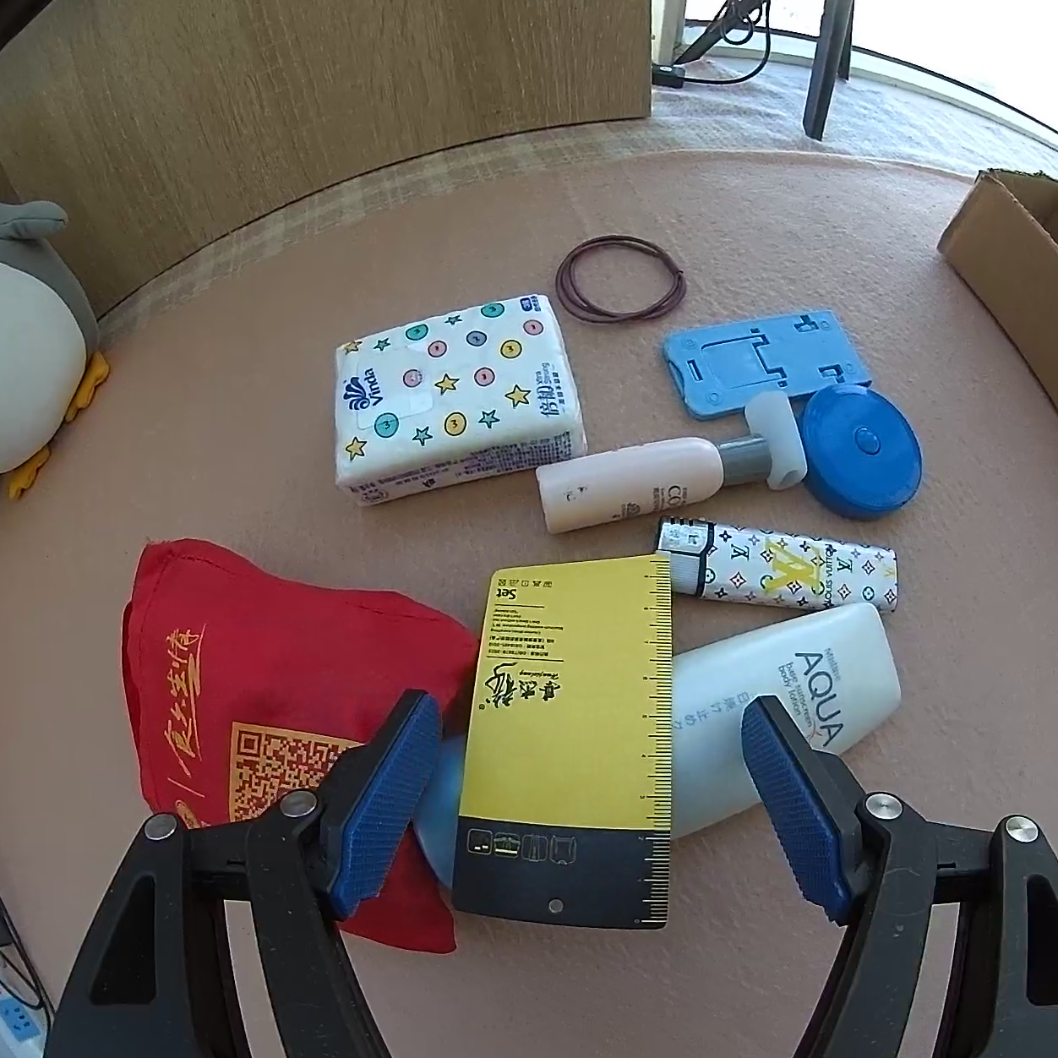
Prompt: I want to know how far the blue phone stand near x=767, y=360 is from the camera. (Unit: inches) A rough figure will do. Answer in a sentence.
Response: From where the picture was taken, the blue phone stand near x=767, y=360 is about 7 inches away.

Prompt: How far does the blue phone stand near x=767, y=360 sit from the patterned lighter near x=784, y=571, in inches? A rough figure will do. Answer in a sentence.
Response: The straight-line distance between the patterned lighter near x=784, y=571 and the blue phone stand near x=767, y=360 is 3 inches.

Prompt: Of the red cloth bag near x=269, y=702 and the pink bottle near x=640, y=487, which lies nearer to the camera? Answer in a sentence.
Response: Of the red cloth bag near x=269, y=702 and the pink bottle near x=640, y=487, the shallower in depth is the red cloth bag.

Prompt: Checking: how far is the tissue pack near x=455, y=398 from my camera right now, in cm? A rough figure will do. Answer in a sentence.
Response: The camera is separated from the tissue pack near x=455, y=398 by 14 centimetres.

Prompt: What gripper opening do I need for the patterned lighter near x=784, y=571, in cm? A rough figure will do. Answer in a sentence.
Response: The breadth of the patterned lighter near x=784, y=571 is about 2 centimetres.

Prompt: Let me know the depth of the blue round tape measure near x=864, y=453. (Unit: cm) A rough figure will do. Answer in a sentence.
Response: The range from the camera to the blue round tape measure near x=864, y=453 is 16 centimetres.

